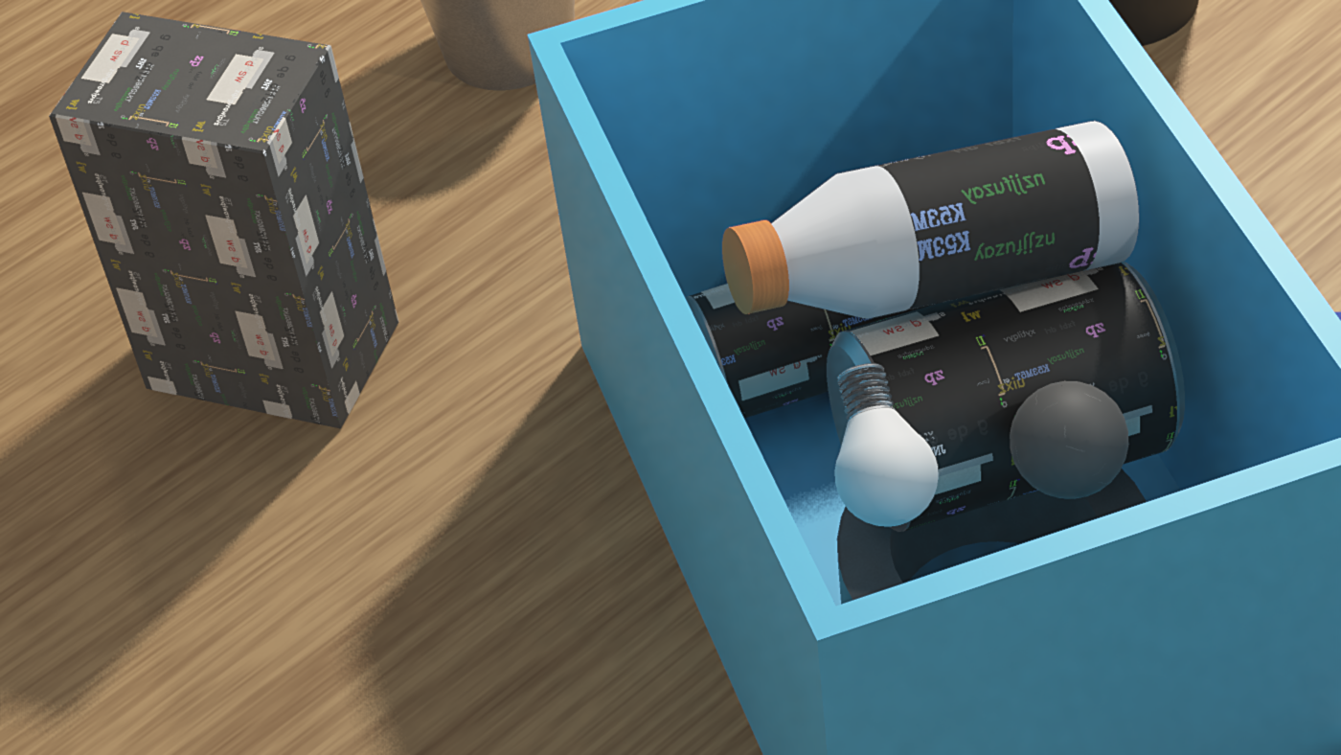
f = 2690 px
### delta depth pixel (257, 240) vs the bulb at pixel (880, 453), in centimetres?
around 13.8 centimeters

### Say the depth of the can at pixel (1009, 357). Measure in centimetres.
around 92.8 centimeters

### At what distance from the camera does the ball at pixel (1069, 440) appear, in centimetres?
around 89.1 centimeters

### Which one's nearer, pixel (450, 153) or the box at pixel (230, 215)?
the box at pixel (230, 215)

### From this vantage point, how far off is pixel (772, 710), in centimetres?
around 92.2 centimeters

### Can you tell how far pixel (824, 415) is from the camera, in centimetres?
around 107.8 centimeters

